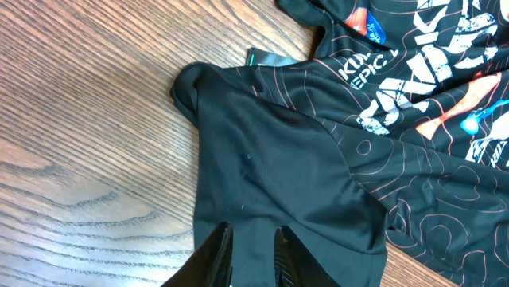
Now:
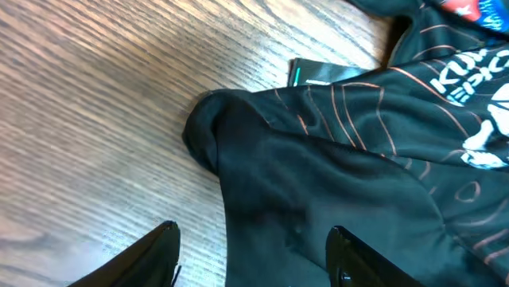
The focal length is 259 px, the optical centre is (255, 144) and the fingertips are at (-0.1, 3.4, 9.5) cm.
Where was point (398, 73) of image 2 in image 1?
[319, 64]
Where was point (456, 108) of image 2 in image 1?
[355, 90]
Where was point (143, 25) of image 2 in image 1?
[145, 13]
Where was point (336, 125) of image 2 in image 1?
[277, 93]
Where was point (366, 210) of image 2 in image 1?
[295, 149]
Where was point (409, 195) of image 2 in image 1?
[323, 142]
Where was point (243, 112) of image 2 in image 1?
[215, 77]
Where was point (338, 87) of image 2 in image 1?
[278, 67]
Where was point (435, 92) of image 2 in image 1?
[342, 79]
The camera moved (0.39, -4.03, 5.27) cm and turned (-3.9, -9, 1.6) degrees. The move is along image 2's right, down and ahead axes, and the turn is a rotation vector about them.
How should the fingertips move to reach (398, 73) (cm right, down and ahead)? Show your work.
In image 1: (319, 64)
Lens distortion: small
Corrected for the turn = (319, 64) rotated by (3.9, 9, -1.6) degrees = (364, 37)
Disparity in y = 37 − 73 = -36 px
Pixels from centre = 37 − 144 = -107 px
Depth = (focal length × move down − pixels from centre × move ahead) ÷ disparity = (259 × (-4.03) − (-107) × 5.27) ÷ (-36) = (-1043.77 − (-563.89)) ÷ (-36) = -479.88 ÷ (-36) = 13.3 cm
Right of the camera = (x − centre x) × depth ÷ focal length = (398 − 255) × 13.3 ÷ 259 = 7.3 cm
Down from the camera = (y − centre y) × depth ÷ focal length = (73 − 144) × 13.3 ÷ 259 = -3.6 cm
Offset = (right, down, depth) − fingertips = (7.3, -3.6, 13.3) − (-0.1, 3.4, 9.5) = (7.4, -7.0, 3.8) cm
Would closing now pinch that exact spot? no
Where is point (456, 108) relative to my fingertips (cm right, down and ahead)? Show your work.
In image 1: (355, 90)
Lens distortion: small
Corrected for the turn = (355, 90) rotated by (3.9, 9, -1.6) degrees = (406, 63)
Disparity in x = 406 − 456 = -50 px
Pixels from centre = 406 − 255 = 151 px
Depth = (focal length × move right − pixels from centre × move ahead) ÷ disparity = (259 × 0.39 − 151 × 5.27) ÷ (-50) = (101.01 − 795.77) ÷ (-50) = -694.76 ÷ (-50) = 13.9 cm
Right of the camera ≈ 11.0 cm
Down from the camera ≈ -2.0 cm
Offset = (right, down, depth) − fingertips = (11.0, -2.0, 13.9) − (-0.1, 3.4, 9.5) = (11.1, -5.4, 4.4) cm
Would closing now pinch that exact spot? no
